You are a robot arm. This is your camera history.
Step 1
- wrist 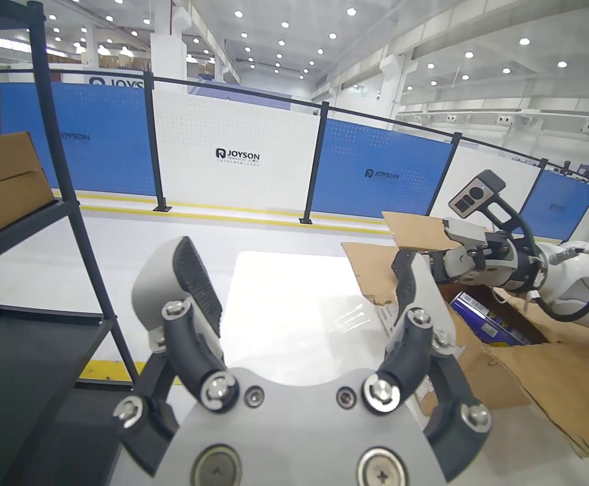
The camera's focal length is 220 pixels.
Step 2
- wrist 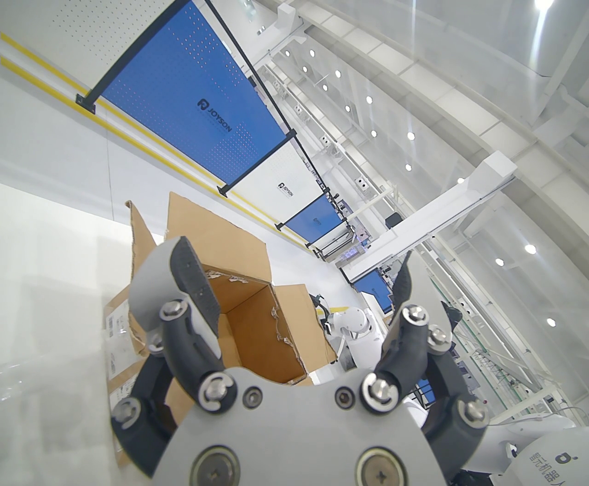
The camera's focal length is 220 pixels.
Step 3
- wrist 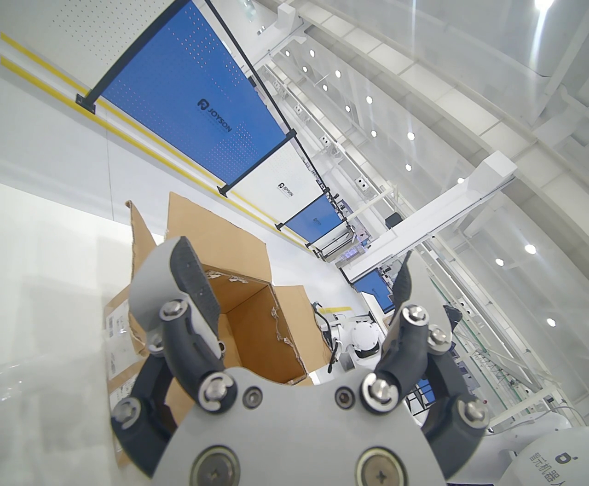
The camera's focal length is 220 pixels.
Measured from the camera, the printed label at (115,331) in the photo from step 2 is 0.3 metres away.
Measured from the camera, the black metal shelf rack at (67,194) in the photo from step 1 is 0.4 metres away.
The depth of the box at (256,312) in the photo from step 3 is 0.6 metres.
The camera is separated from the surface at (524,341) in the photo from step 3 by 6.1 metres.
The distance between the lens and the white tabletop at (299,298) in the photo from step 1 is 0.5 metres.
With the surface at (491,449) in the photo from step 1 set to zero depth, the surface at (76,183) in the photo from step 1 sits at 1.6 metres.
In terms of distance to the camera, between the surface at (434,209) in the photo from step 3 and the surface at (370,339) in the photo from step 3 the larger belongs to the surface at (434,209) in the photo from step 3.
